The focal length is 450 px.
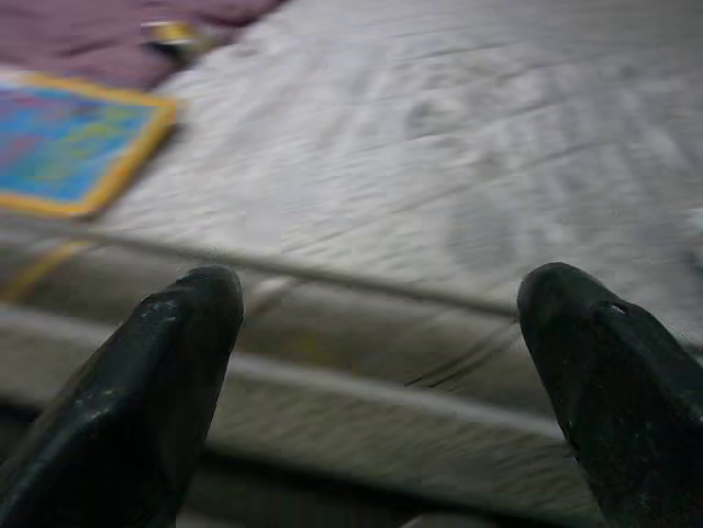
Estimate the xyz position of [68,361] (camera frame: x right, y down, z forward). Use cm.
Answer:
(-21.7, 7.3, 33.7)

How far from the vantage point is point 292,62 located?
599 millimetres

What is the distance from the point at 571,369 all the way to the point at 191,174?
359mm

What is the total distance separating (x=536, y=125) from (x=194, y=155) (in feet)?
1.175

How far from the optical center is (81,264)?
30.3 cm

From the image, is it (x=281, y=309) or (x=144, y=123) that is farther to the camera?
(x=144, y=123)

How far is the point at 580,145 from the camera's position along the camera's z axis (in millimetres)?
458

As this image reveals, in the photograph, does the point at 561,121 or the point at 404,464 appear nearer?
the point at 404,464

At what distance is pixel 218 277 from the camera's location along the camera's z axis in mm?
92

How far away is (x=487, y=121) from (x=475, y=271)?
0.252 m

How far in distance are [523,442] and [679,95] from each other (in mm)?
557

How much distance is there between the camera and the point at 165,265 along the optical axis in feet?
0.980

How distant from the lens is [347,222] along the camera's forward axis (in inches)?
13.26

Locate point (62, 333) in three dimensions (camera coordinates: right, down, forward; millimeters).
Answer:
(-207, 49, 315)

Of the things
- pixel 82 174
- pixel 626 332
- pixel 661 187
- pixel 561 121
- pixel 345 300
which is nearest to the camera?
pixel 626 332

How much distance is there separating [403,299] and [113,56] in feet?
1.466

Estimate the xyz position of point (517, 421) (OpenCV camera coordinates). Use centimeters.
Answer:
(10.5, 10.1, 28.7)

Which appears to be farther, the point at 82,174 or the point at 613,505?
the point at 82,174

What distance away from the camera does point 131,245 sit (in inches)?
11.99

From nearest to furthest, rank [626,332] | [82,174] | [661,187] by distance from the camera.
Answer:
[626,332] < [82,174] < [661,187]

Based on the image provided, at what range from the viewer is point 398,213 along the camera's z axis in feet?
1.144

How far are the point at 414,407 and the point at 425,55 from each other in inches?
21.10

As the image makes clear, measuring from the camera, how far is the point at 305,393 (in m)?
0.308
